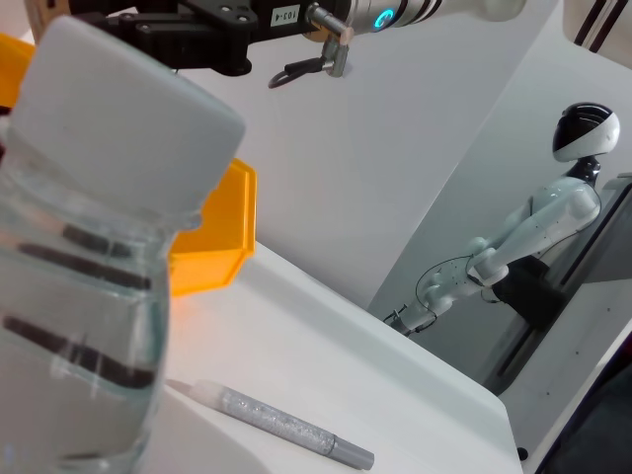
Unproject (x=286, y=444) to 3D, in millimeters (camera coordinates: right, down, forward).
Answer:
(-14, 130, 381)

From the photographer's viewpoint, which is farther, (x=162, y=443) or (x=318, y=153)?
(x=318, y=153)

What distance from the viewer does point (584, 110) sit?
1937 mm

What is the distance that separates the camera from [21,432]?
0.282 feet

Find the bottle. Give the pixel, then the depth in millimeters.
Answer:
(80, 247), 85 millimeters

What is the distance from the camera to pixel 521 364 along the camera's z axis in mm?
1974

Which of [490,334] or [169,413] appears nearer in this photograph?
[169,413]

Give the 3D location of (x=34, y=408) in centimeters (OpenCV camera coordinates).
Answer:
(-3.9, 2.4, 8.7)

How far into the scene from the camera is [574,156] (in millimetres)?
1936

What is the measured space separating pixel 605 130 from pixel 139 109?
6.786 ft

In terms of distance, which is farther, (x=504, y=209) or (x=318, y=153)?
(x=504, y=209)

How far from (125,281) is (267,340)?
435 millimetres

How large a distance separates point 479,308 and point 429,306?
35.5 centimetres

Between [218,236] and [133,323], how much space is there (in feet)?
1.370

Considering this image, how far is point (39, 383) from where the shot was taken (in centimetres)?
8.7

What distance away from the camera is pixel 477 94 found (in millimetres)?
787

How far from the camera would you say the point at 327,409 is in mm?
460

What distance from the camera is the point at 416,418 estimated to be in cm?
54.2
